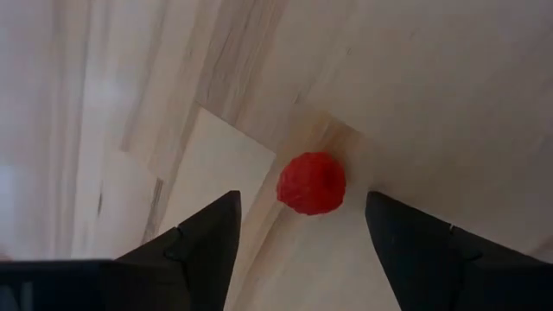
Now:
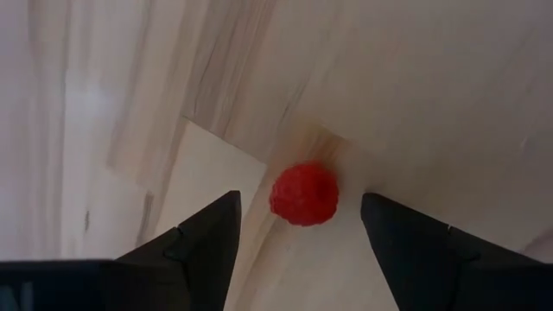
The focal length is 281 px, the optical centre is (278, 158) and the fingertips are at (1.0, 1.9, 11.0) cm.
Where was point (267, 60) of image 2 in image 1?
[280, 51]
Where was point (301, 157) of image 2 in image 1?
[311, 147]
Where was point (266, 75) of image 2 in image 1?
[279, 65]
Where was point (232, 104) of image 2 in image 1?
[244, 92]
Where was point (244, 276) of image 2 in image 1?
[247, 266]
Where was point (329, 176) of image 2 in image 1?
[337, 166]
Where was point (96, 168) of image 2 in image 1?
[110, 153]
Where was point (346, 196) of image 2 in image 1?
[353, 187]
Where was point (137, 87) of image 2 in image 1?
[153, 74]
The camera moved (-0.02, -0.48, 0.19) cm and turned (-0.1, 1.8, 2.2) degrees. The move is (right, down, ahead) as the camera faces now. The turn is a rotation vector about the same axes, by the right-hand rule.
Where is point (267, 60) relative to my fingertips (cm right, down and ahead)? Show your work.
Match in image 1: (280, 51)
Lens distortion: small, but the shift is too small to rely on once the turn is undone
Estimated depth ≈ 10.2 cm
Right of the camera = (x − centre x) × depth ÷ focal length = (267 − 278) × 10.2 ÷ 281 = -0.4 cm
Down from the camera = (y − centre y) × depth ÷ focal length = (60 − 158) × 10.2 ÷ 281 = -3.6 cm
Offset = (right, down, depth) − fingertips = (-0.4, -3.6, 10.2) − (1.0, 1.9, 11.0) = (-1.4, -5.5, -0.8) cm
Between the fingers? no
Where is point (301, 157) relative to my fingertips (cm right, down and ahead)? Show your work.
Match in image 1: (311, 147)
Lens distortion: small
Corrected for the turn = (311, 147) rotated by (0.1, -1.8, -2.2) degrees = (302, 145)
Parallax in y = 145 − 157 = -12 px
Pixels from centre = 145 − 158 = -13 px
Depth = (focal length × move down − pixels from centre × move ahead) ÷ parallax = (281 × (-0.48) − (-13) × 0.19) ÷ (-12) = (-134.88 − (-2.47)) ÷ (-12) = -132.41 ÷ (-12) = 11.0 cm
Right of the camera = (x − centre x) × depth ÷ focal length = (301 − 278) × 11.0 ÷ 281 = 0.9 cm
Down from the camera = (y − centre y) × depth ÷ focal length = (157 − 158) × 11.0 ÷ 281 = 0.0 cm
Offset = (right, down, depth) − fingertips = (0.9, 0.0, 11.0) − (1.0, 1.9, 11.0) = (-0.1, -1.9, 0.0) cm
Between the fingers? maybe
